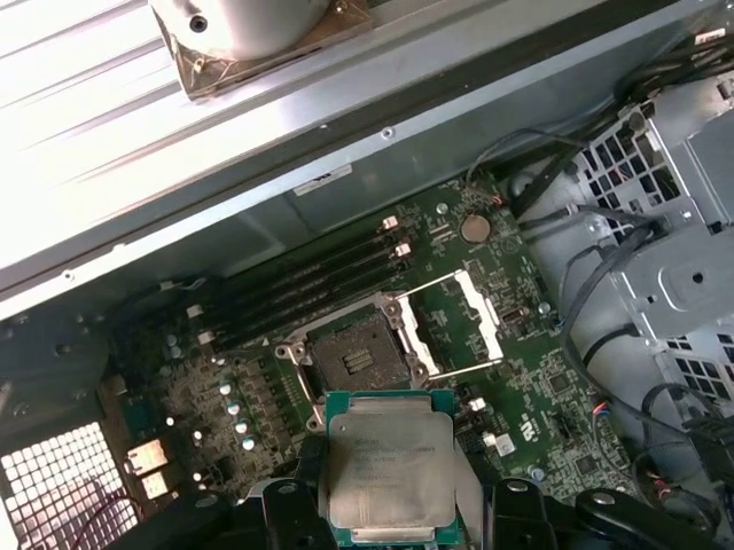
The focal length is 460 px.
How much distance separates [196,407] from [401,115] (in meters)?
0.25

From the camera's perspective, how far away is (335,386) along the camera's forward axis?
316 millimetres

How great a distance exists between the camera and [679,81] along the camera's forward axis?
24.8 centimetres

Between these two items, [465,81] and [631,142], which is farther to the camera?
[631,142]

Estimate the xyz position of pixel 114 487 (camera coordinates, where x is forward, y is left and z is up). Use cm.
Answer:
(27.3, 15.2, -12.6)

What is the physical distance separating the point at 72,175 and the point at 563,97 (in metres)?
0.36

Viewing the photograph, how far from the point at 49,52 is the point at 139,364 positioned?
0.27 m

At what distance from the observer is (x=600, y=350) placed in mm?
330

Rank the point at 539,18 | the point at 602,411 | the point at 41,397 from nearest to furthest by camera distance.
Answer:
the point at 41,397 → the point at 602,411 → the point at 539,18

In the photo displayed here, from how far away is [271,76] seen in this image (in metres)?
0.36

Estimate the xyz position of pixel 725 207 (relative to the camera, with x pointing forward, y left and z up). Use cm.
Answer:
(24.1, -19.4, 3.9)

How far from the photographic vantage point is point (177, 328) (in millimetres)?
325

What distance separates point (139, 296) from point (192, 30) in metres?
0.20

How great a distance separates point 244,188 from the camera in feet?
0.59

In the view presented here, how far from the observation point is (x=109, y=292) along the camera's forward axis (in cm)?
25.0

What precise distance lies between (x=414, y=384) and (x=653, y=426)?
166 mm

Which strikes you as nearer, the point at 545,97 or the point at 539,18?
the point at 545,97

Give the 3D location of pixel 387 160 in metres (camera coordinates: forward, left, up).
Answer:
(0.235, -0.012, 0.061)

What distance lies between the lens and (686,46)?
241mm

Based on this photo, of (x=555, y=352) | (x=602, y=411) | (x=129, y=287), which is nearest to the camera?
(x=129, y=287)

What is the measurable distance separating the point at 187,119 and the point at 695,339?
1.306 ft

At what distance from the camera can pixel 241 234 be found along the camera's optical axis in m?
0.25

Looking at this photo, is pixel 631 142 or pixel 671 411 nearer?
pixel 631 142
